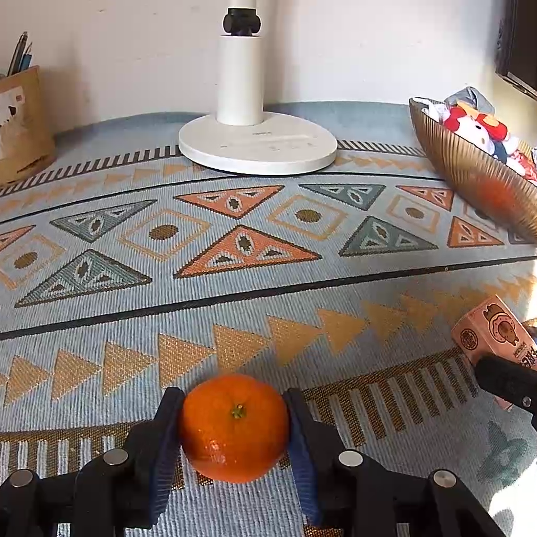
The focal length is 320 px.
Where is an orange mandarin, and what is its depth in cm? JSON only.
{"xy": [233, 430], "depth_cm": 9.1}
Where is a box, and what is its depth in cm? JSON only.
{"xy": [490, 326], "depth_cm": 12.8}
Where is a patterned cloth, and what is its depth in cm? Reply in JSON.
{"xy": [181, 289], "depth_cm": 16.9}
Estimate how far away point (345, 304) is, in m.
0.16
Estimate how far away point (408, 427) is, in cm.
11.9
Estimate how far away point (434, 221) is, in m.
0.22
